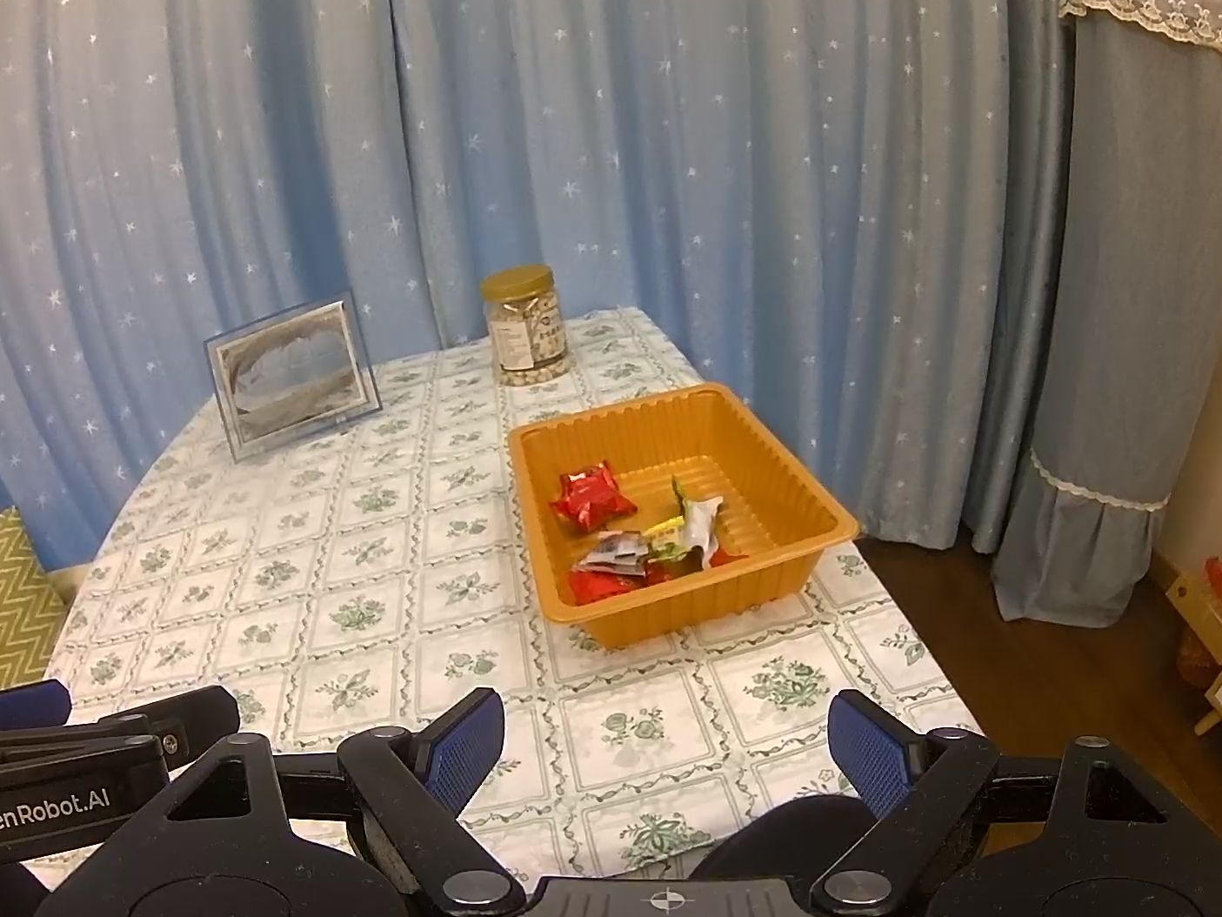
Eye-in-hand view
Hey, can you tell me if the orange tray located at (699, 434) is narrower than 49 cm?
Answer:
Yep.
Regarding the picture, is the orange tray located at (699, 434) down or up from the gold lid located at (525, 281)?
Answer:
Down.
